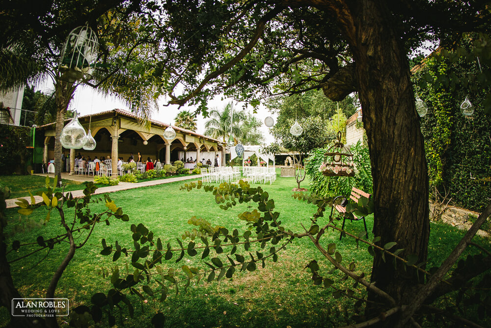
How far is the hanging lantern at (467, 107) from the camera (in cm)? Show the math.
Edges: (466, 96), (469, 116)
Physical span ≈ 40.3 cm
Span in the image = √((469 - 466)² + (116 - 96)²) = 20 px
Focal length ≈ 220 px
Distance from the camera = focal length · physical span / span in the image = 220 · 40.3 / 20 = 443.3 cm
